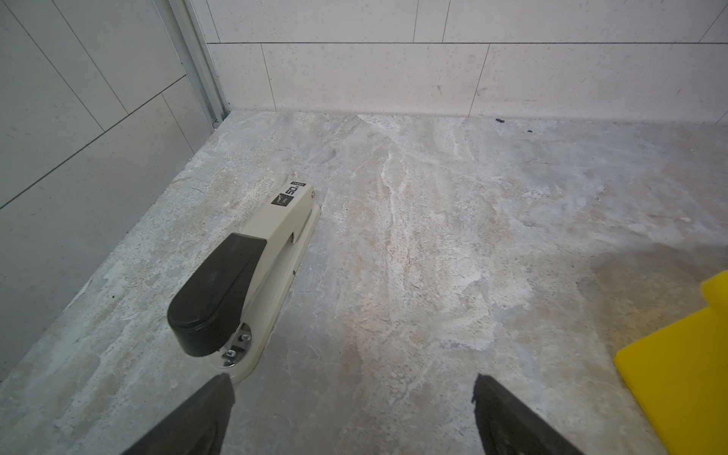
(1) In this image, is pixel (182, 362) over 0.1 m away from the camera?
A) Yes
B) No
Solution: A
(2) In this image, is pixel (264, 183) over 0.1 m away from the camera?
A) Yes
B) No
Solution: A
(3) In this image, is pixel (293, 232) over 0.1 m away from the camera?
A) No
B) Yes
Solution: B
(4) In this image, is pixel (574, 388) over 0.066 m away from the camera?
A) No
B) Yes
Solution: B
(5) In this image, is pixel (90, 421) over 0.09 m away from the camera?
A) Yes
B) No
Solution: A
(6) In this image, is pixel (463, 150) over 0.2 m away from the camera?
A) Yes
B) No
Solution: A
